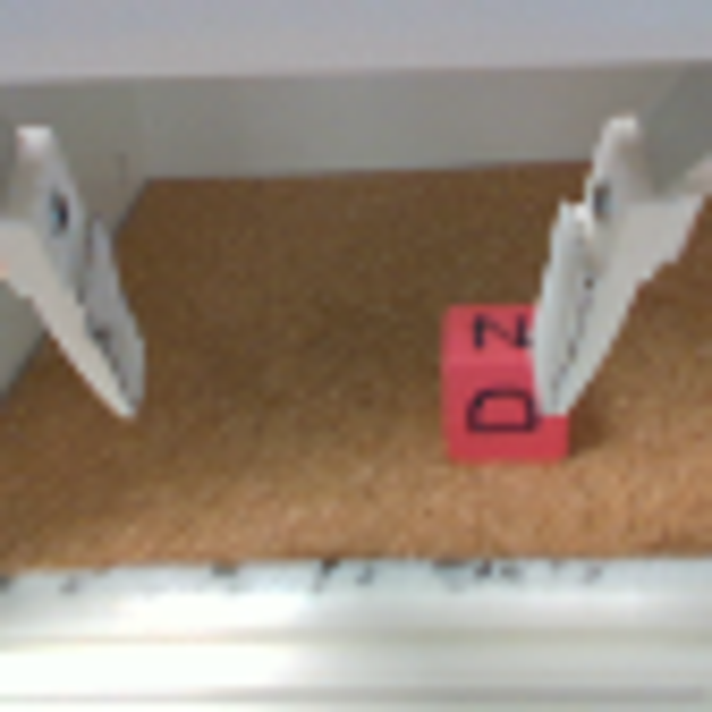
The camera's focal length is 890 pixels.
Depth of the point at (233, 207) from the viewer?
The camera is 17.5 in from the point at (233, 207).
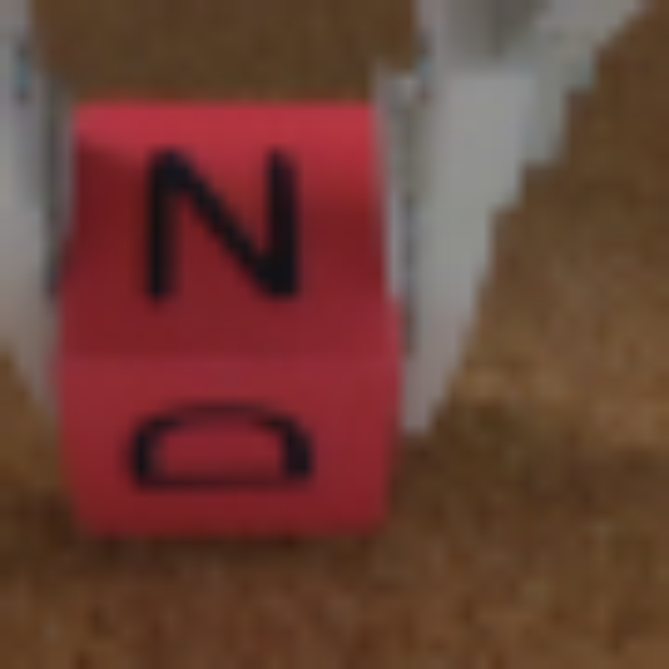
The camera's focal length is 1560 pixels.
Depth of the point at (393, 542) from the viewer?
The camera is 7.1 in from the point at (393, 542).
